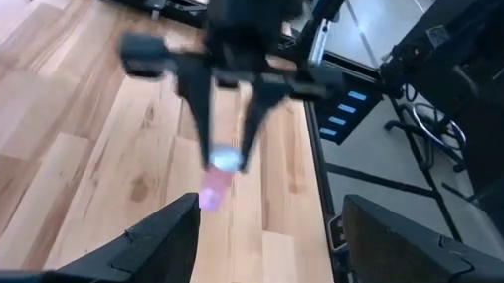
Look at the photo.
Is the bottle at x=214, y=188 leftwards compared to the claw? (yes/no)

Yes

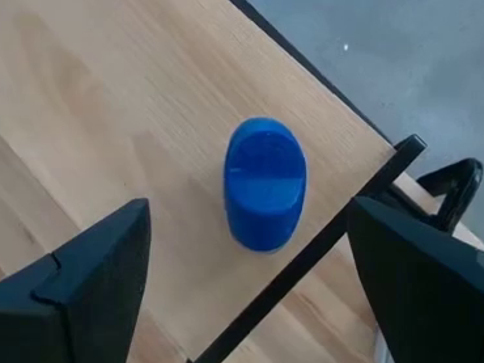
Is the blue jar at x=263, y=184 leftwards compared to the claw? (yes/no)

No

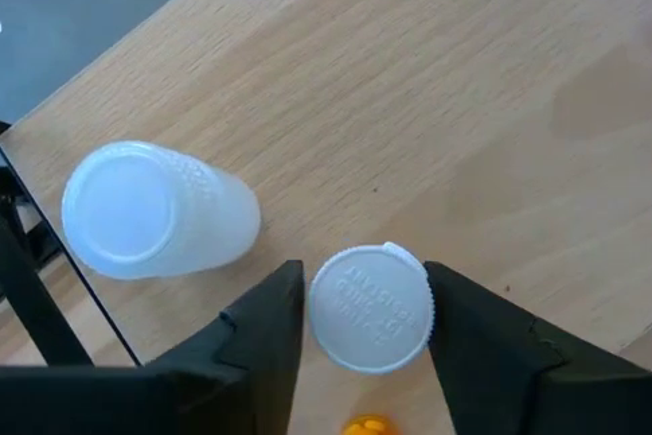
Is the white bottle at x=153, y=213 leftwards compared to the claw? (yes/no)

Yes

